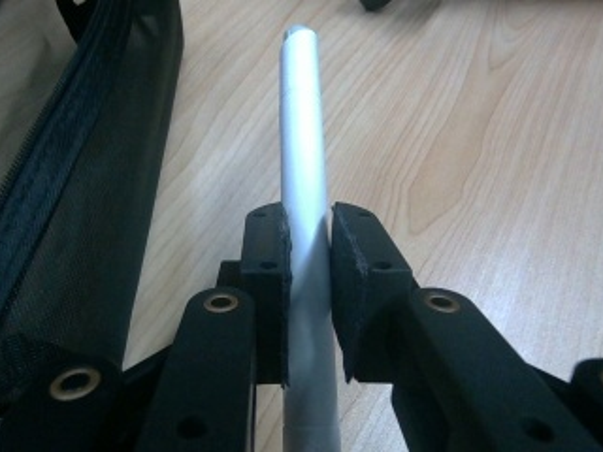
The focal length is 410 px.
Which of the spot at x=383, y=74 and the spot at x=524, y=289 is at the front, depth-wise?

The spot at x=524, y=289

Which of the spot at x=308, y=93 and the spot at x=539, y=215 is at the front, depth-wise?

The spot at x=308, y=93

Which of the spot at x=238, y=32 and the spot at x=522, y=353 is at the front, depth-wise?

The spot at x=522, y=353

please estimate depth for the spot at x=328, y=129

Approx. 21.2 cm

Say how far the spot at x=539, y=215 is from the spot at x=522, y=353.

Approx. 6.7 cm

